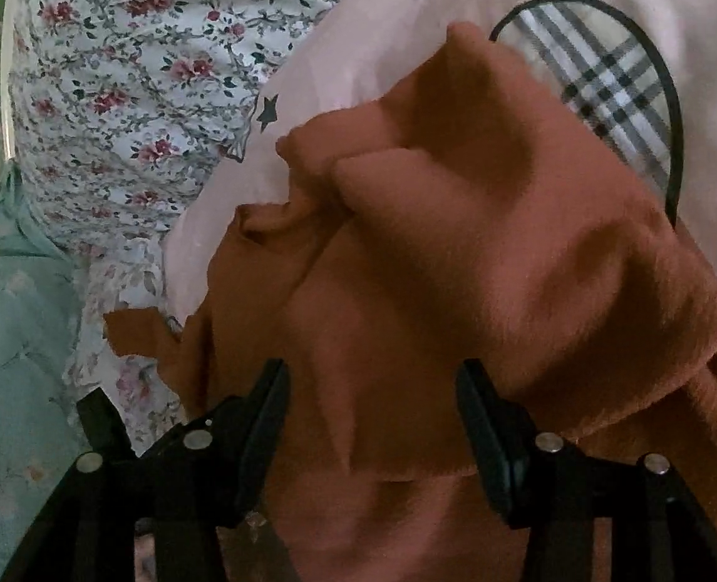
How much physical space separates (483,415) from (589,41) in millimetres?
170

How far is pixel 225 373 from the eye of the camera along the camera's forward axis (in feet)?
1.135

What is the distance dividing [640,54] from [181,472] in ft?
0.701

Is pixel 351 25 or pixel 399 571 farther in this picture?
pixel 351 25

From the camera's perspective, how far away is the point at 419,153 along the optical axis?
0.194m

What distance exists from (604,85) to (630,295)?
0.321ft

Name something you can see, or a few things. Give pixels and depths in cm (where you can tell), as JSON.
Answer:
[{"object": "light-blue flowered cloth", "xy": [13, 357]}, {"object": "white floral sheet", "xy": [144, 0], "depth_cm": 24.5}, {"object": "pale pink cover", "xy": [689, 12]}]

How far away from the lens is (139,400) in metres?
0.619

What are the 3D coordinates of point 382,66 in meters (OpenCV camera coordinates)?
(0.017, -0.170, 0.255)

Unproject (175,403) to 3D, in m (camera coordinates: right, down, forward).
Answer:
(-0.307, 0.193, 0.577)

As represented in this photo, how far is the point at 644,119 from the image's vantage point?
11.3 centimetres

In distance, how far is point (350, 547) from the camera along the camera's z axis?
0.213 m

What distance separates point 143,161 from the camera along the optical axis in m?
0.446

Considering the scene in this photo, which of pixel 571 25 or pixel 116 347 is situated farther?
pixel 116 347

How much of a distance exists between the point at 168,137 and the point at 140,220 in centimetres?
23.1

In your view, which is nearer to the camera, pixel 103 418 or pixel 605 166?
pixel 605 166

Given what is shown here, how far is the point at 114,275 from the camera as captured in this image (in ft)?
2.067

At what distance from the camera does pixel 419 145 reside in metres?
0.200
